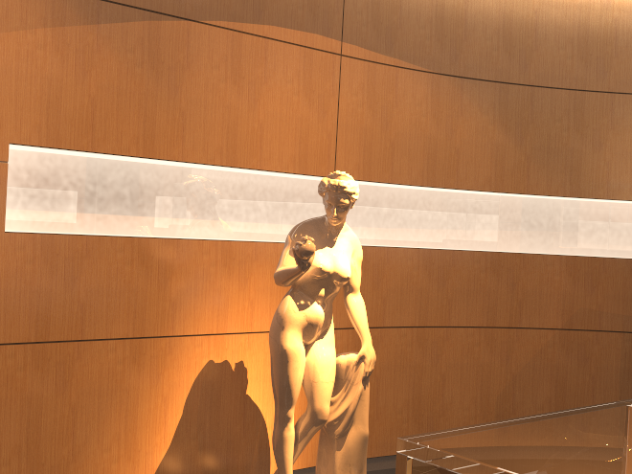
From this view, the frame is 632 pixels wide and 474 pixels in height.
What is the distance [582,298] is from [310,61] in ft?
8.33

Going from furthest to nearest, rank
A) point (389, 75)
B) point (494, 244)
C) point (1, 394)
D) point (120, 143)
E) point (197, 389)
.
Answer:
point (494, 244) > point (389, 75) > point (197, 389) > point (120, 143) > point (1, 394)

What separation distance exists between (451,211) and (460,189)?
0.52 feet

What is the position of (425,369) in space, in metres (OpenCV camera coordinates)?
(0.72, 0.87, 5.58)

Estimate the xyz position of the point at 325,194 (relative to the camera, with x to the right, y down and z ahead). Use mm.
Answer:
(46, -211, 4257)

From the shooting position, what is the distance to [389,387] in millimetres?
5450

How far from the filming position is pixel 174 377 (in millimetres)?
4508

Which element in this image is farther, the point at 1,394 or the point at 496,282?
the point at 496,282

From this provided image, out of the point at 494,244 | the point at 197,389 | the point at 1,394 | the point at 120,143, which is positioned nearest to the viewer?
the point at 1,394

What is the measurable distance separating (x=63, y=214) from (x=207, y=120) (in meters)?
0.94

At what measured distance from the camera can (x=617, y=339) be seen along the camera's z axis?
588 centimetres

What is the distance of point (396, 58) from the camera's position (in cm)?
539

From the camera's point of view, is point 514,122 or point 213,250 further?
point 514,122

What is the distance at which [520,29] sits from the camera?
18.9ft

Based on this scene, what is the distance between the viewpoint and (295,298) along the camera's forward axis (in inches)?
168

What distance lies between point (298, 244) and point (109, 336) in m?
1.09

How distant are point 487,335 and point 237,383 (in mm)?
1890

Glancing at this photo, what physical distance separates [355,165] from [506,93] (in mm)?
1274

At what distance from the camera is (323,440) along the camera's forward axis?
449 centimetres

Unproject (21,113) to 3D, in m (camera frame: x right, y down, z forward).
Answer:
(-1.35, -0.57, 3.94)

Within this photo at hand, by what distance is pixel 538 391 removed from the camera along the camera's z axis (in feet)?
19.1

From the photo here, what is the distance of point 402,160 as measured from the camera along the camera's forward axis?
17.9 feet
